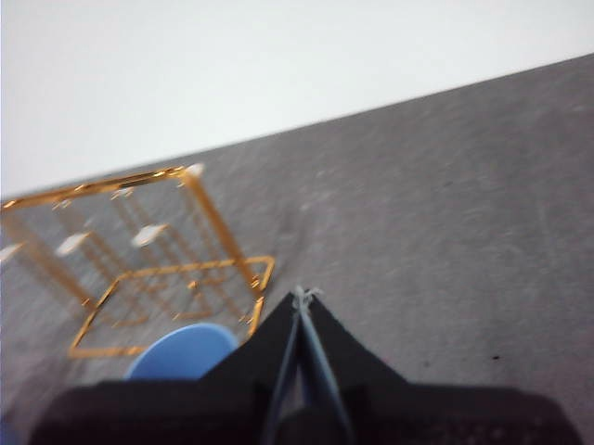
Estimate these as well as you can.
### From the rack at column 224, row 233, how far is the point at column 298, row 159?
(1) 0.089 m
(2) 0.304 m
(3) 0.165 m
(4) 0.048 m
2

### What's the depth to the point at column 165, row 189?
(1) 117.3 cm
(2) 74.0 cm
2

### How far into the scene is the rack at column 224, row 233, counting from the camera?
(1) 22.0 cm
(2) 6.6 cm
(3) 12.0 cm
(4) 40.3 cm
4

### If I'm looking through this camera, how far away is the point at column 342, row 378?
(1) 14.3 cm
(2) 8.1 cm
2

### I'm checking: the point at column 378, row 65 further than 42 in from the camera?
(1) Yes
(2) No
2

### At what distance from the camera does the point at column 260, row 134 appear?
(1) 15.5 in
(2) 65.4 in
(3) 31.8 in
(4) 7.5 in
3

